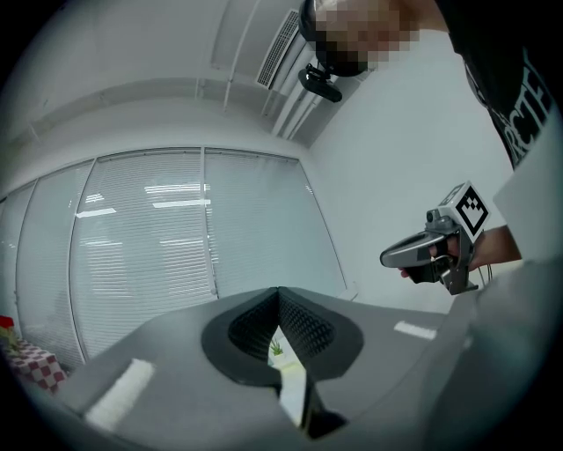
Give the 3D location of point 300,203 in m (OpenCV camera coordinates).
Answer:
(0.184, -0.206, 1.306)

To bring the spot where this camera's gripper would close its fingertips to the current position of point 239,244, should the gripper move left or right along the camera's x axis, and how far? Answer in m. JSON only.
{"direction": "left", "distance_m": 0.300}

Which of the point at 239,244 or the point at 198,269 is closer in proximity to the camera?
the point at 198,269

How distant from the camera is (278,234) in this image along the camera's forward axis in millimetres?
1057

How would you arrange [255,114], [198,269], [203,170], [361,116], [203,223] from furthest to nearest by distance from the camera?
[255,114], [361,116], [203,170], [203,223], [198,269]

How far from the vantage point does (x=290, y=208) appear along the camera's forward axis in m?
1.222

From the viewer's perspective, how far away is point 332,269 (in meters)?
1.176

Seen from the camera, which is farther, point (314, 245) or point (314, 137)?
point (314, 137)

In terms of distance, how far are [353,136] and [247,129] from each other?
4.002 ft

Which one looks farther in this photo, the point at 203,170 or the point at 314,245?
the point at 314,245

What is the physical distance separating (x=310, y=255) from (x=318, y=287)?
0.276 m

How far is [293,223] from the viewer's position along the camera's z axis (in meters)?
1.172

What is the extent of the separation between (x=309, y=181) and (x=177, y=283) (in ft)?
4.994

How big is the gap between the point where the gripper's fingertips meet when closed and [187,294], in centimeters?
82.8

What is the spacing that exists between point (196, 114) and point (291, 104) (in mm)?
1112

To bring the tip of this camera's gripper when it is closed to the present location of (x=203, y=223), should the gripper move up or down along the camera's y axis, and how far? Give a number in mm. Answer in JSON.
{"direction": "up", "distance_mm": 62}

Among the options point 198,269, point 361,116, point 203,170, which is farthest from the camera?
point 361,116

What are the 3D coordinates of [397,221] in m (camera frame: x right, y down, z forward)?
(0.949, -0.025, 0.894)

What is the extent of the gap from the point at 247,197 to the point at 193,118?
117.7 centimetres

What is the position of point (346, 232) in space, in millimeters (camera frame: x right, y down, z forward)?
(667, 88, 1301)

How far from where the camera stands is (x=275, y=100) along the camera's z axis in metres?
1.536

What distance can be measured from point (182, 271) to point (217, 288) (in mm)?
234

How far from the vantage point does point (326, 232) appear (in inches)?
52.00

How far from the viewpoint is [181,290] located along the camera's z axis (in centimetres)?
61.2

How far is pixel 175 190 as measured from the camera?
79.4 cm

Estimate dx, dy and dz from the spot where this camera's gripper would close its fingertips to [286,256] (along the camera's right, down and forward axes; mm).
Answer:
(26, 197, 903)

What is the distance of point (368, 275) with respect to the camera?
3.529 ft
